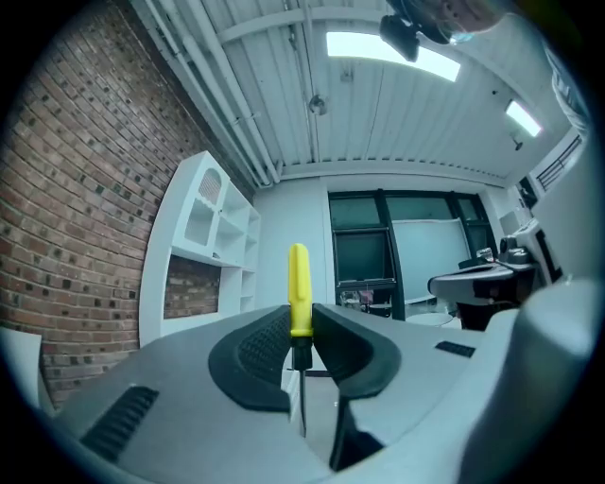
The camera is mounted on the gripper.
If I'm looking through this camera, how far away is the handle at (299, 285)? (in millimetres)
115 mm.
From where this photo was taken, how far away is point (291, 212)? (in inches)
75.2 in.
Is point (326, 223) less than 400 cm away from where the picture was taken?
Yes.
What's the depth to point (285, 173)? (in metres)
2.013 m.
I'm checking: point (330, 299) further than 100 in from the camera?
No.
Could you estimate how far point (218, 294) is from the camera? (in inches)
47.7 in.
